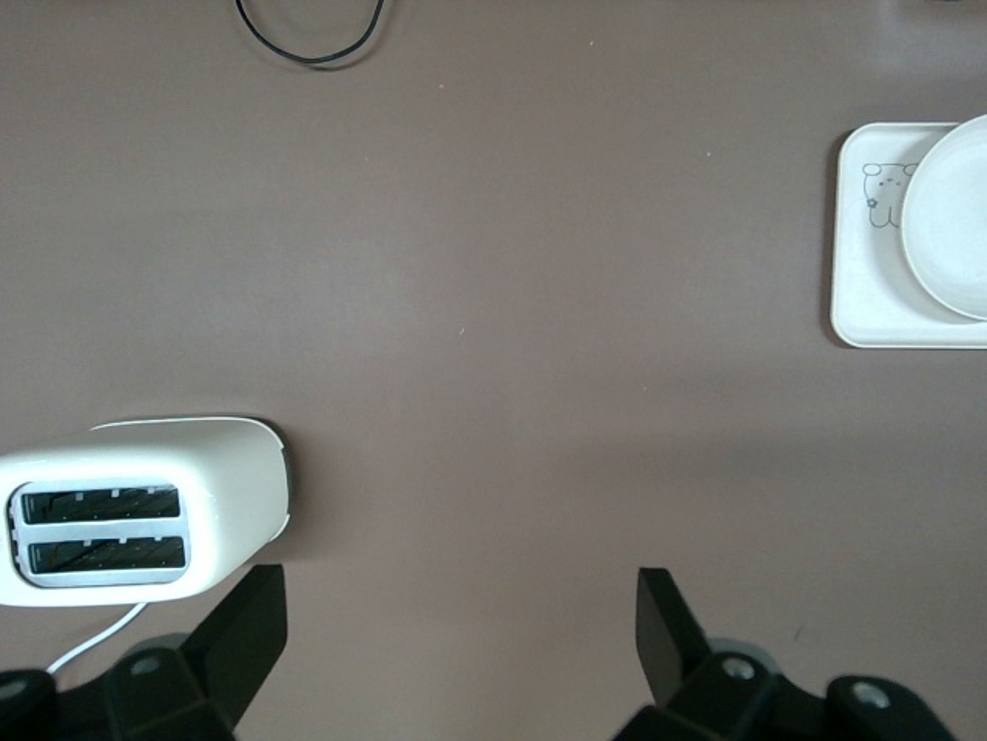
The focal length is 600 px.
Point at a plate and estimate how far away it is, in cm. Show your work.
Position in the image: (956, 216)
Endpoints: (943, 136), (943, 306)
Span in pixels = 306 − 136 = 170 px
True span ≈ 16.2 cm
Depth = focal length × true span / span in pixels = 600 × 16.2 / 170 = 57.2 cm
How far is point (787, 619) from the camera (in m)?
0.629
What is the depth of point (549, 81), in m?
0.589
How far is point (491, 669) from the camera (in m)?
0.637
